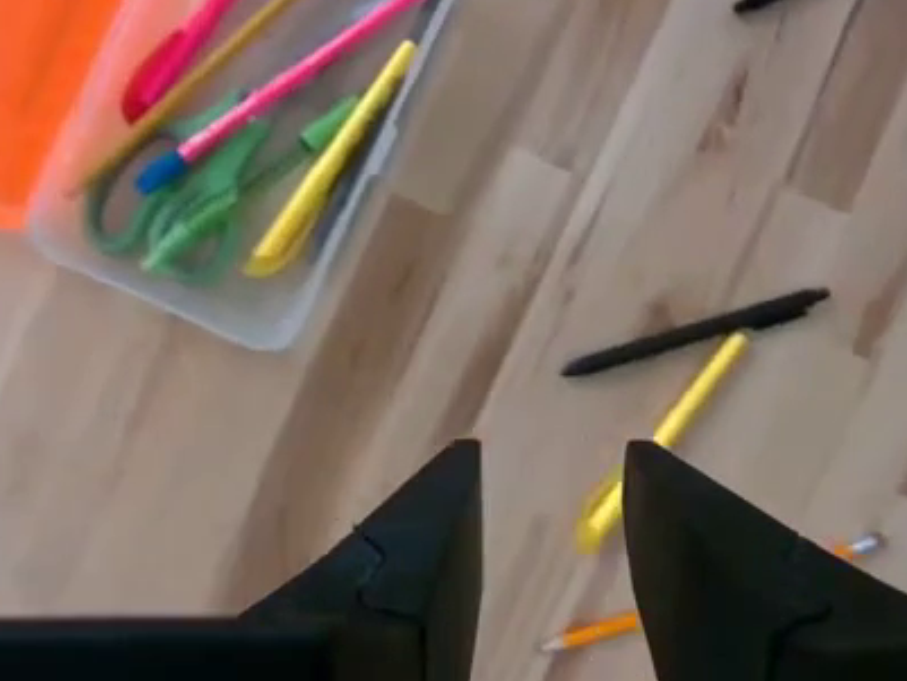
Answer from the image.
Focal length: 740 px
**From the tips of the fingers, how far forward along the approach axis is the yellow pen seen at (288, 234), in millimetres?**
257mm.

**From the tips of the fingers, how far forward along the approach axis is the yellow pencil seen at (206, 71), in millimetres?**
280mm.

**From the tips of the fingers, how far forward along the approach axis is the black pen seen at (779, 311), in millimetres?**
270mm.

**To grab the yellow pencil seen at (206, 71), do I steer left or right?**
Left.

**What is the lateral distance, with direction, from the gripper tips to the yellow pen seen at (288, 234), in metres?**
Left by 0.112m.

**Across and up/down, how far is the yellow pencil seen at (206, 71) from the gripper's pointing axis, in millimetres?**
Left by 151mm, up by 63mm.

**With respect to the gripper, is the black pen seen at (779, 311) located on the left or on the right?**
Right.

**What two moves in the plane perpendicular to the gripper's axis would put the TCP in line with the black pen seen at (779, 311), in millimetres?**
Right by 137mm, down by 54mm.

